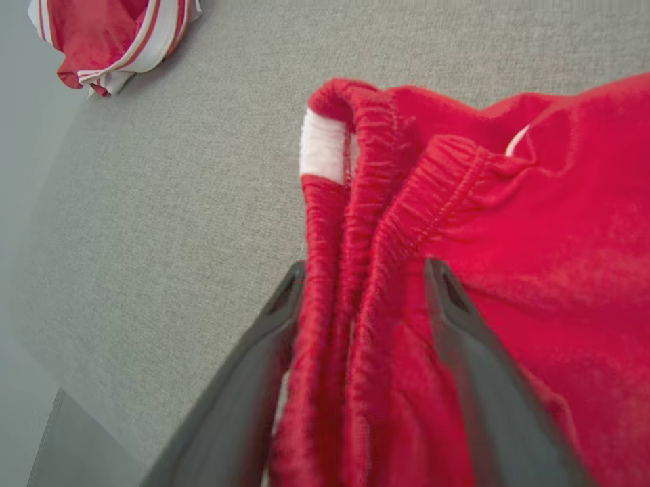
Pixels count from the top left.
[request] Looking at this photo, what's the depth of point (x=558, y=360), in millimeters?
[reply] 103
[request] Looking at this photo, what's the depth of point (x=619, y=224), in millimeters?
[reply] 101
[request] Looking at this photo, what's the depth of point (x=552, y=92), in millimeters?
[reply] 129
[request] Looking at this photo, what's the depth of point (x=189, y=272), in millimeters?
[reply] 216
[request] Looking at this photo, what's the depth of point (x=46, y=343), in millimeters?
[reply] 316
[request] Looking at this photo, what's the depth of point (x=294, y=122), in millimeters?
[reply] 200
